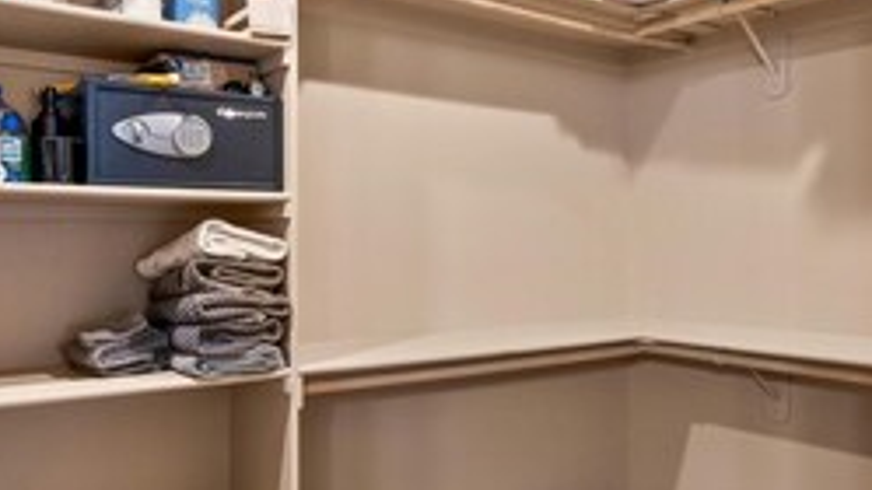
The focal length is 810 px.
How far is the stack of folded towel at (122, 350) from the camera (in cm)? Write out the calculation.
Endpoints: (65, 355), (167, 340)
Physical size ≈ 20.6 cm
Size in pixels = sqrt((167 - 65)^2 + (355 - 340)^2) = 103 px
Depth = focal length * physical size / size in pixels = 810 * 20.6 / 103 = 162.0 cm
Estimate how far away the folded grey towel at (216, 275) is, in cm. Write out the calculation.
Endpoints: (144, 278), (287, 275)
Physical size ≈ 29.1 cm
Size in pixels = sqrt((287 - 144)^2 + (278 - 275)^2) = 143 px
Depth = focal length * physical size / size in pixels = 810 * 29.1 / 143 = 164.8 cm
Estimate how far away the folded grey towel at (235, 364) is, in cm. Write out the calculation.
Endpoints: (171, 369), (287, 356)
Physical size ≈ 23.2 cm
Size in pixels = sqrt((287 - 171)^2 + (369 - 356)^2) = 117 px
Depth = focal length * physical size / size in pixels = 810 * 23.2 / 117 = 160.6 cm
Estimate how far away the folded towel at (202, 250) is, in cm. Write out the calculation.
Endpoints: (137, 261), (289, 256)
Physical size ≈ 30.6 cm
Size in pixels = sqrt((289 - 137)^2 + (261 - 256)^2) = 152 px
Depth = focal length * physical size / size in pixels = 810 * 30.6 / 152 = 163.1 cm
